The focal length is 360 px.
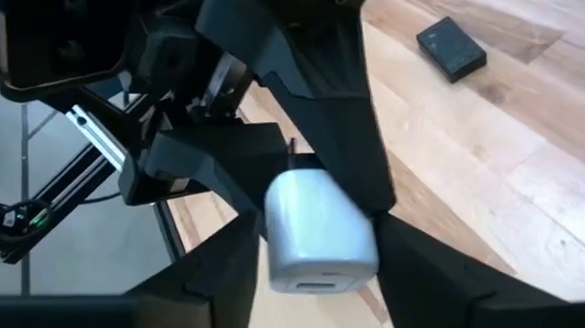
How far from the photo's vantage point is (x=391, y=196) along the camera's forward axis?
104mm

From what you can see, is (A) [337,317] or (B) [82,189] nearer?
(A) [337,317]

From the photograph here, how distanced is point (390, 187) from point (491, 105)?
253 mm

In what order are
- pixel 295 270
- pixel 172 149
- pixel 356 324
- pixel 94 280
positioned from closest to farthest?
1. pixel 295 270
2. pixel 172 149
3. pixel 356 324
4. pixel 94 280

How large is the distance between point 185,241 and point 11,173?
9.673ft

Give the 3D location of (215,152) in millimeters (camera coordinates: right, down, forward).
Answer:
(-30, -5, 139)

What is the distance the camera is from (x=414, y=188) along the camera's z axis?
30.8 cm

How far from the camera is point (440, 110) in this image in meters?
0.327

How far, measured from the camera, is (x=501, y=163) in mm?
284

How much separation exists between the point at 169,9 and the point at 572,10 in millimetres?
347

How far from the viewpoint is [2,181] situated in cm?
260.5

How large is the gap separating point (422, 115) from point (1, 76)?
309 millimetres

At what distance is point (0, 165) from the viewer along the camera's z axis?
107.76 inches

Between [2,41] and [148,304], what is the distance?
104 millimetres

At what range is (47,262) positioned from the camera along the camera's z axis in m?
1.938

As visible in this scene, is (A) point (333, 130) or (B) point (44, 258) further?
(B) point (44, 258)

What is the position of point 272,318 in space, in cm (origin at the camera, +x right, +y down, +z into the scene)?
(-1.8, 13.7, 31.6)

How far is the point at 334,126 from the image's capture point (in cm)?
10.1

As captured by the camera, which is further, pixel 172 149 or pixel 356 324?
pixel 356 324

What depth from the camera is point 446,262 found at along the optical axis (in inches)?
2.85

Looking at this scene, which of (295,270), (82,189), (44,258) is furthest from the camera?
(44,258)

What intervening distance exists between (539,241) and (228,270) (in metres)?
0.262

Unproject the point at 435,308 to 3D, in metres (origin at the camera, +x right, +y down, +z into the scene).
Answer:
(0.028, 0.028, 0.070)
